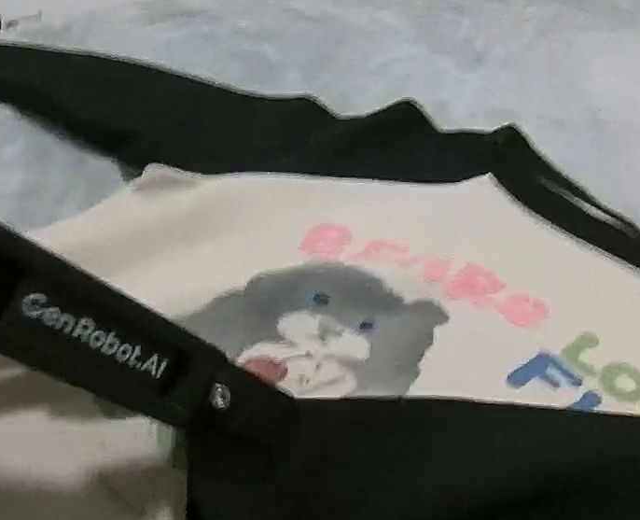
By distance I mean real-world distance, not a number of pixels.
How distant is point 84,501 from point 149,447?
0.088 ft

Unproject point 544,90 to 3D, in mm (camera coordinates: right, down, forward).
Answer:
(197, -155, 579)

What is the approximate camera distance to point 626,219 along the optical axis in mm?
375

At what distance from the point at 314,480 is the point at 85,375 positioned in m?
0.084

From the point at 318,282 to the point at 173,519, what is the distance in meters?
0.126

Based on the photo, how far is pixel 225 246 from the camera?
0.965 ft

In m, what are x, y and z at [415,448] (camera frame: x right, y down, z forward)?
(0.027, 0.051, 0.188)

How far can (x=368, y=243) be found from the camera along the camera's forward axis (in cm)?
31.0

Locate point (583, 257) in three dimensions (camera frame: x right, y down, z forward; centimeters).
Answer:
(12.8, -0.6, 32.3)

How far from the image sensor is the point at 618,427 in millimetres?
216

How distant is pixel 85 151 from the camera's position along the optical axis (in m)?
0.368

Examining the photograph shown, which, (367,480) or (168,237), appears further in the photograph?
(168,237)

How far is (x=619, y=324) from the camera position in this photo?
0.283 metres

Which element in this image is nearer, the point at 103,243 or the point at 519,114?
the point at 103,243

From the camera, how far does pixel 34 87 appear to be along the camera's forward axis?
0.404 meters

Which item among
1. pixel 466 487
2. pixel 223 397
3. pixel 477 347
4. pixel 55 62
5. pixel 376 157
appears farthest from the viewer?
pixel 55 62

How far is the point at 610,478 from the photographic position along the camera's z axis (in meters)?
0.195

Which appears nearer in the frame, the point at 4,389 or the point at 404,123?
the point at 4,389

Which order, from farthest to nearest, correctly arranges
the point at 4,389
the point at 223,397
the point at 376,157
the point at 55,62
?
the point at 55,62, the point at 376,157, the point at 4,389, the point at 223,397

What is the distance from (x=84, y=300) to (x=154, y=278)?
6.14 inches

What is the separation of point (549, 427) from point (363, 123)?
24.2 centimetres

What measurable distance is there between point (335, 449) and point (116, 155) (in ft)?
0.759

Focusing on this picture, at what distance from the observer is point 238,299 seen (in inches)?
10.36
